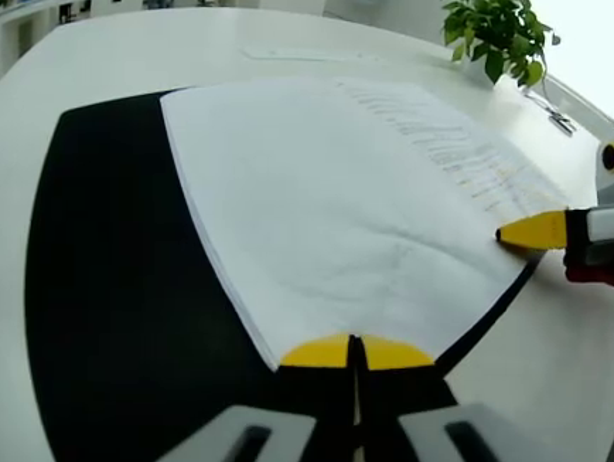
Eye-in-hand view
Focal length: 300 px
- Range to the plant at pixel <501, 26>? Answer in a sentence.
- Seen from the camera, the plant at pixel <501, 26> lies at a depth of 56.1 cm.
- Depth reading at the surface at <511, 163>? Answer in a sentence.
- The surface at <511, 163> is at a depth of 27.6 cm.
- Has the surface at <507, 48> got more than 30 cm of space between it and the camera? Yes or no?
- yes
- How far off is the surface at <248, 80> from whoever took this picture? Answer in a sentence.
- Relative to the camera, the surface at <248, 80> sits at a depth of 31.2 cm.
